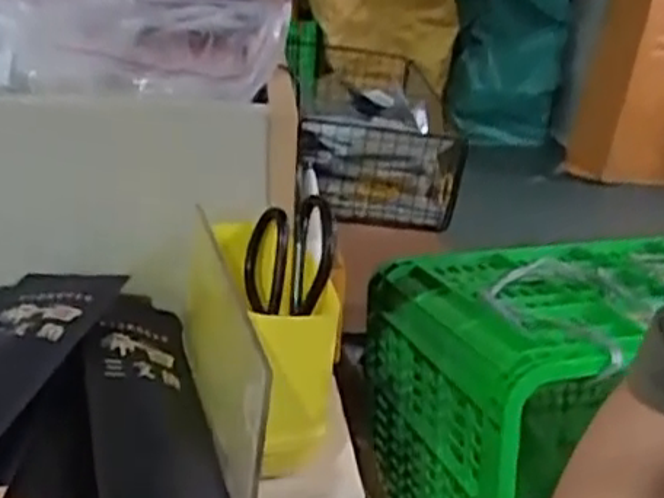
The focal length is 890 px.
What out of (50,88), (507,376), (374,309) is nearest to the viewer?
(50,88)

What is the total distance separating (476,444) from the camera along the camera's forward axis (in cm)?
75.2

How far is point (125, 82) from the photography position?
56.0cm

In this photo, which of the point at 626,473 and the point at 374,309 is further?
the point at 374,309

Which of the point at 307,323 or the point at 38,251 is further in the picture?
the point at 38,251

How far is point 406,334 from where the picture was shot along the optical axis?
856 millimetres

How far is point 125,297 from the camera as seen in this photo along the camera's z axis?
63.4 cm

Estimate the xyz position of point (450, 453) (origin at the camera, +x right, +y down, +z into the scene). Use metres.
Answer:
(0.105, 0.182, 0.785)

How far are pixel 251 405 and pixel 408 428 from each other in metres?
0.499

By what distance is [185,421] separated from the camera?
0.544 meters

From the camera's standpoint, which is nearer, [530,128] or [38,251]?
[38,251]

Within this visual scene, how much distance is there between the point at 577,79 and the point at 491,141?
1.052ft

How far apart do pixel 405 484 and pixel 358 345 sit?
0.556 ft

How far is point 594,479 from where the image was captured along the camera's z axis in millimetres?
340

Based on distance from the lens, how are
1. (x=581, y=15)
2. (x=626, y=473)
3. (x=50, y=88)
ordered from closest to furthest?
(x=626, y=473)
(x=50, y=88)
(x=581, y=15)

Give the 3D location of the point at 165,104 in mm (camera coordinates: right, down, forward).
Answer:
(-105, -92, 567)

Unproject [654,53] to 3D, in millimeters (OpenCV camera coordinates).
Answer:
(907, -551, 2462)

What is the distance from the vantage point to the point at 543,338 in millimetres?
731

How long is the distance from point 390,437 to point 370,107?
1.187 ft

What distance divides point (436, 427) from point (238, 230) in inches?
11.74

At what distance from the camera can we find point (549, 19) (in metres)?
2.719

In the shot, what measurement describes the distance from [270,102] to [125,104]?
10.2 cm

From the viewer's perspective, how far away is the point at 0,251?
0.601 m
